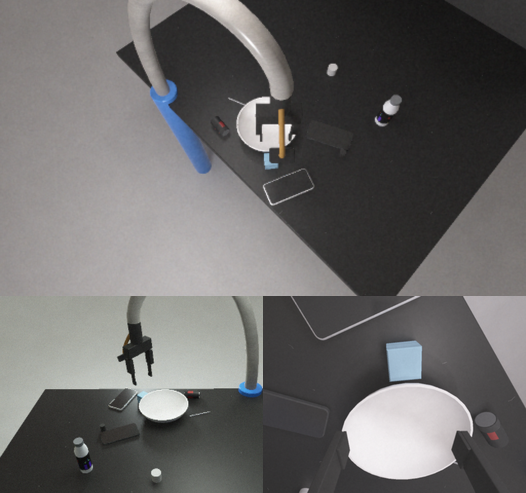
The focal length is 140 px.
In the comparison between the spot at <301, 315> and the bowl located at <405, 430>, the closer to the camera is the spot at <301, 315>.
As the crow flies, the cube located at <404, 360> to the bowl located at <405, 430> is one hundred forty-three millimetres.
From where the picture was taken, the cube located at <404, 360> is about one hundred sixty millimetres away.
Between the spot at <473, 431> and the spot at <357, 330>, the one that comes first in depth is the spot at <357, 330>.
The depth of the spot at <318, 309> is one hundred fifty-six millimetres.
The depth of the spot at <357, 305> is one hundred fifty-seven millimetres.
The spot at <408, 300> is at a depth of one hundred fifty-eight millimetres.
